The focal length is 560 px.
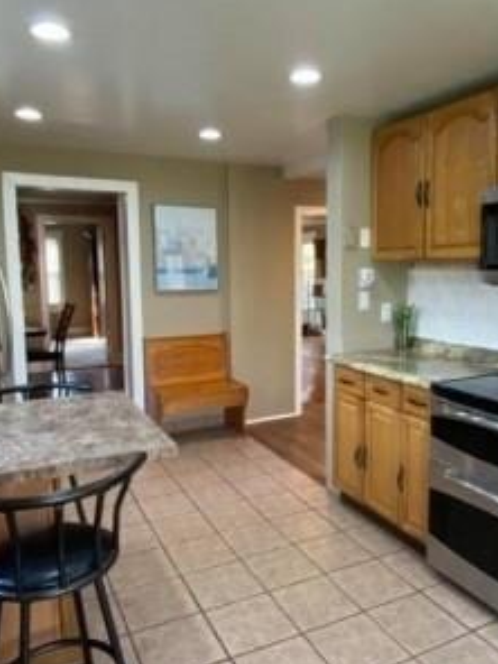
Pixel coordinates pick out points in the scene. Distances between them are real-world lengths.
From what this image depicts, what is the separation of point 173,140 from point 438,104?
1.94 meters

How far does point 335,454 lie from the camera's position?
11.4 ft

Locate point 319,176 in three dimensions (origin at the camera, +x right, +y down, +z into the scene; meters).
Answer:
(0.66, -1.44, 5.10)

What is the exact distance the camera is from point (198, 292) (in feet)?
16.4

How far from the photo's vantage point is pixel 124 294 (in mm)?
4994

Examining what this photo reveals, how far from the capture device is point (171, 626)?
234cm

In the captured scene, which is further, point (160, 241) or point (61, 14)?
point (160, 241)

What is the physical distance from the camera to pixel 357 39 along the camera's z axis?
2.22m

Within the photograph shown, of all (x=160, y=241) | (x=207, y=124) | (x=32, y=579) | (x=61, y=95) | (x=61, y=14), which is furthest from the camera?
(x=160, y=241)

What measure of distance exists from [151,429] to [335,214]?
76.6 inches

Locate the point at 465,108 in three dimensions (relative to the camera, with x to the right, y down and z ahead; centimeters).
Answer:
(108, -111, 271)

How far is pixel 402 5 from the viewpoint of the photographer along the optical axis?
193cm

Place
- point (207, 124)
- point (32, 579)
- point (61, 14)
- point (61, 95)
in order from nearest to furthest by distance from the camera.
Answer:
point (32, 579) < point (61, 14) < point (61, 95) < point (207, 124)

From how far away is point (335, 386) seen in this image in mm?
3396

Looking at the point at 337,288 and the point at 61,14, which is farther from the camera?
the point at 337,288

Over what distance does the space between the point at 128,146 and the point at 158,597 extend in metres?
3.27

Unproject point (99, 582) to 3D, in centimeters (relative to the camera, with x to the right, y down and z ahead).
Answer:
(-44, 75, 171)

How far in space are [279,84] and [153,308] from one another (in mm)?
2507

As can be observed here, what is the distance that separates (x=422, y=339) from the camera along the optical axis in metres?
3.49

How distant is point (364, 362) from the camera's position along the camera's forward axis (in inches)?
124

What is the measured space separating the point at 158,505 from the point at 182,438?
1376 mm

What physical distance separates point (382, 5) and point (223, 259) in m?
3.23

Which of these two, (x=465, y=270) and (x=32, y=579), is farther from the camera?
(x=465, y=270)
